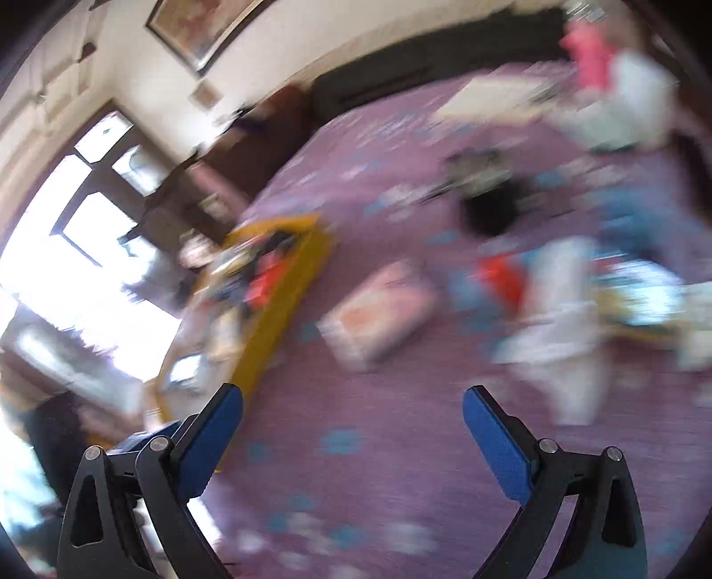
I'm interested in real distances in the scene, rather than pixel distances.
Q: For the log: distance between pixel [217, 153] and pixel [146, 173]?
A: Straight-line distance, pixel [217, 153] to pixel [146, 173]: 2.19m.
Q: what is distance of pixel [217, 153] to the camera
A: The distance between the camera and pixel [217, 153] comes out to 1.14m.
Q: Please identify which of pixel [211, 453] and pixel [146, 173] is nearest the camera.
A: Between pixel [146, 173] and pixel [211, 453], the nearer to the camera turns out to be pixel [211, 453].
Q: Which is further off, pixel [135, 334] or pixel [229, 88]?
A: Between pixel [135, 334] and pixel [229, 88], the one lying at greater depth is pixel [135, 334].
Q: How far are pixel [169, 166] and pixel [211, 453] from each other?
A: Measured in 3D, the distance from pixel [169, 166] to pixel [211, 453] is 3.65m.
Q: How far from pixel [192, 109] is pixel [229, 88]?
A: In the real scene, pixel [229, 88] and pixel [192, 109] are separated by 0.61m, point to point.
